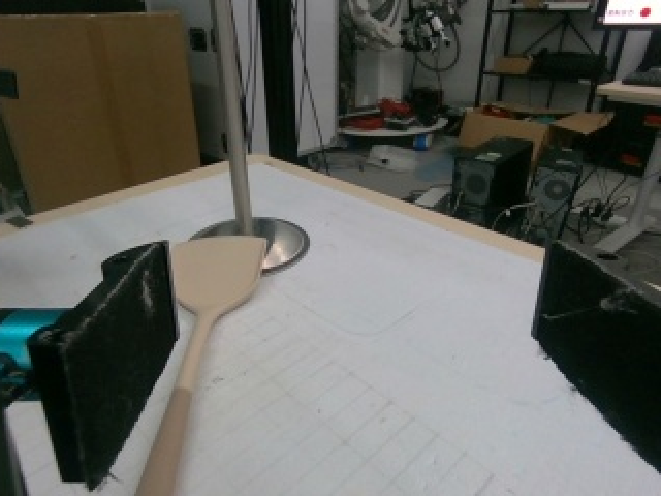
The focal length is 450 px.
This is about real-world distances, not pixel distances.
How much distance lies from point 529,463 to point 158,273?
278 millimetres

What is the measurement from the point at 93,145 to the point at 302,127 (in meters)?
1.22

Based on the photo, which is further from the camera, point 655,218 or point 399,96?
point 399,96

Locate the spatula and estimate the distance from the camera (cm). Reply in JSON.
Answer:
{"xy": [205, 300], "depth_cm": 41.6}

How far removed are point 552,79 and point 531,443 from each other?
127.70 inches

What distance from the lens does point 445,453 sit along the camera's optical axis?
286 millimetres

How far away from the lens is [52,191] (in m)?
1.83

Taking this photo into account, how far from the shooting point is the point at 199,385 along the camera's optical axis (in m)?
0.33

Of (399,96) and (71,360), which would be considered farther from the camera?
(399,96)

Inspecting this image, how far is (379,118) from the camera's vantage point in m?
3.11

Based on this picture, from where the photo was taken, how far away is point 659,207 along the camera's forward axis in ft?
7.01

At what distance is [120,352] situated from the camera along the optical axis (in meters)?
0.07

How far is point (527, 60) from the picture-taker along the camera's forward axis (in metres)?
2.99

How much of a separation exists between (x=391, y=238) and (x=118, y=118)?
1764mm

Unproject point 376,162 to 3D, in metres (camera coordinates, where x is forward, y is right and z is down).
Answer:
(2.878, 0.292, -0.545)

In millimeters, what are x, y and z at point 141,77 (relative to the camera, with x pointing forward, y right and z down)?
(1894, -818, -738)

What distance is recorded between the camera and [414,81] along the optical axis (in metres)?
3.69

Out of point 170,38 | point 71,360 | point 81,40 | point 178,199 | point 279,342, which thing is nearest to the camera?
point 71,360
